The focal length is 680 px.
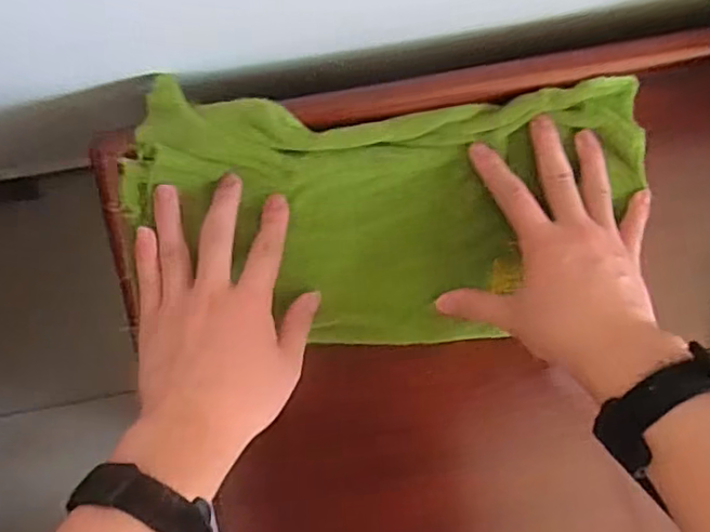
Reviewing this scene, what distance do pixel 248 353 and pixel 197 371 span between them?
0.03 meters

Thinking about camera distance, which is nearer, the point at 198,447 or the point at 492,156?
the point at 198,447

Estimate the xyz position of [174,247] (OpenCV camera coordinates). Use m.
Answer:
(-0.108, -0.011, 0.410)

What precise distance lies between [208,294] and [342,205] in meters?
0.10

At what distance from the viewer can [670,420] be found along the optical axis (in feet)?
1.03

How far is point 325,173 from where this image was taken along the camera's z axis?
17.03 inches

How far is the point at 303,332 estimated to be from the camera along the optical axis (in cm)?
41.8

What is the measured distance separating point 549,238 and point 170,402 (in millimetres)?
236

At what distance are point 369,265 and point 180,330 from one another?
12.9 cm

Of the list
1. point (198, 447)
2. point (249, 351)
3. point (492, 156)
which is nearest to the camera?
point (198, 447)

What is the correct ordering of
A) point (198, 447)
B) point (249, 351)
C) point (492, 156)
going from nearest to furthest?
point (198, 447), point (249, 351), point (492, 156)

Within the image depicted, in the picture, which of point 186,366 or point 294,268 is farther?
point 294,268

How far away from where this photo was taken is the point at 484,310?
1.416 feet

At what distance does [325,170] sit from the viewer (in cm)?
43.2

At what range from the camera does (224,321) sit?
38.9cm

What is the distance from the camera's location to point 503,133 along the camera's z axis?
43.7 centimetres

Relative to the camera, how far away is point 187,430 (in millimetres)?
348

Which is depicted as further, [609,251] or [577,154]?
[577,154]

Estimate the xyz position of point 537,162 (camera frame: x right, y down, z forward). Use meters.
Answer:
(0.117, -0.066, 0.432)

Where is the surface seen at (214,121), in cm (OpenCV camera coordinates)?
(-8.3, -8.6, 40.5)

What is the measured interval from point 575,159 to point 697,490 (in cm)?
22.5

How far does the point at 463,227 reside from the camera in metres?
0.44

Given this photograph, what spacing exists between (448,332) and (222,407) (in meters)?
0.16
